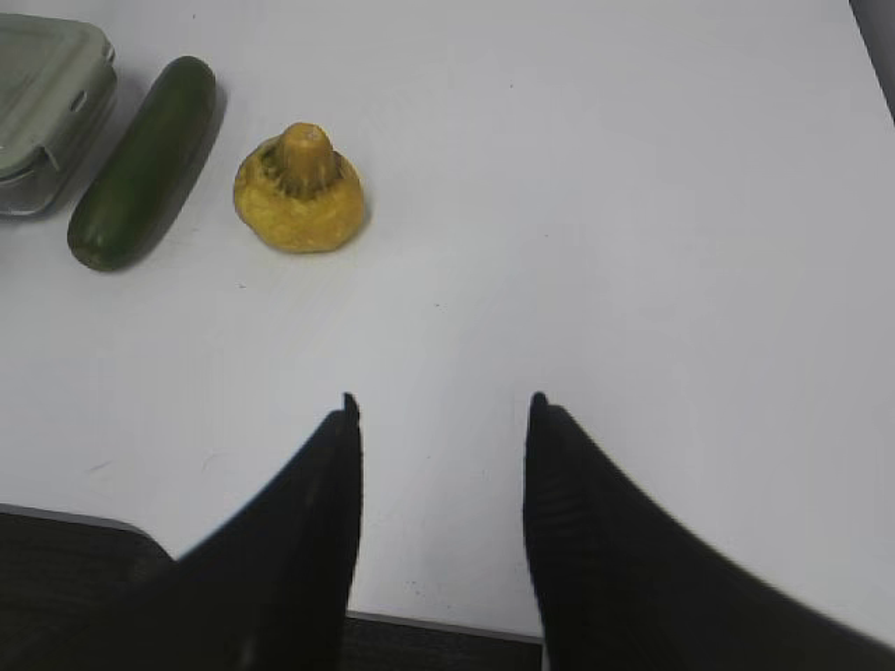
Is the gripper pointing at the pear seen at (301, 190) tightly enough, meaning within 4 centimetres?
No

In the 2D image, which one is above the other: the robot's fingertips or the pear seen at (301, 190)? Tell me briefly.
The pear seen at (301, 190) appears above the robot's fingertips in the 2D image.

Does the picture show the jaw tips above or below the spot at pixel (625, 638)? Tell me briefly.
The jaw tips appear above the spot at pixel (625, 638) in the picture.

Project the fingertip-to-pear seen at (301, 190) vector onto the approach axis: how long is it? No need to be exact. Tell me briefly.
It's 27 centimetres.

